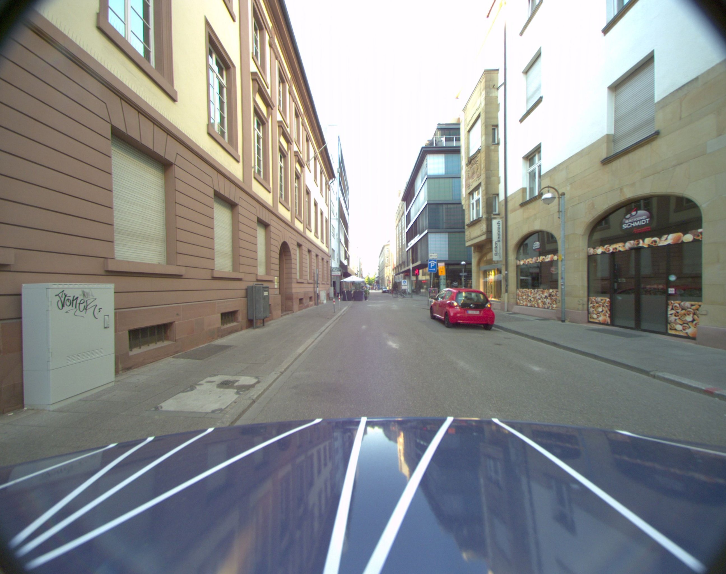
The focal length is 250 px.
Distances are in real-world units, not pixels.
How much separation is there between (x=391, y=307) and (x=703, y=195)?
48.9ft

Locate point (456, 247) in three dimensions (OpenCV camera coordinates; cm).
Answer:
(1051, -486, 2897)

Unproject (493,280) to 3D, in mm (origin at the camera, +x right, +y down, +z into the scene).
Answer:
(7979, -555, 15772)

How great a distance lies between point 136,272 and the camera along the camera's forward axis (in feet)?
14.8

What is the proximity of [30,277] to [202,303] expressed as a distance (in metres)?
3.25

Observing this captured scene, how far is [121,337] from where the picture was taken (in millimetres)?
4207

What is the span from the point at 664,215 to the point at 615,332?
4.24 meters

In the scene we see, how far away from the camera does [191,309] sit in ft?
19.5

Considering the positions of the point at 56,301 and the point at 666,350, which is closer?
the point at 56,301

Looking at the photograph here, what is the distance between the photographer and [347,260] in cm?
4870

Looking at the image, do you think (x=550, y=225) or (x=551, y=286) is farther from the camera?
(x=551, y=286)

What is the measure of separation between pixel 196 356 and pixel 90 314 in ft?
8.81

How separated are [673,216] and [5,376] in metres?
15.6

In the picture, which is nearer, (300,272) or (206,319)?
(206,319)

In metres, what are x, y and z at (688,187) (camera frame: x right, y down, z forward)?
(7.20, -2.27, 5.67)

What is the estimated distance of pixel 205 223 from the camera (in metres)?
6.47

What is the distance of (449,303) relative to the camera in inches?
359

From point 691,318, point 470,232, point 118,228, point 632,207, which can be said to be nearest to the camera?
point 118,228

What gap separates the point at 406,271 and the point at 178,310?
127 feet

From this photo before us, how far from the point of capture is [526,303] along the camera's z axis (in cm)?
1193

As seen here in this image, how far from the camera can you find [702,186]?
5434 millimetres

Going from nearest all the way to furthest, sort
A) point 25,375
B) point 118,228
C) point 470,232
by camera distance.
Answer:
point 25,375 → point 118,228 → point 470,232

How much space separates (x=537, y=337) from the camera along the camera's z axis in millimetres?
7679
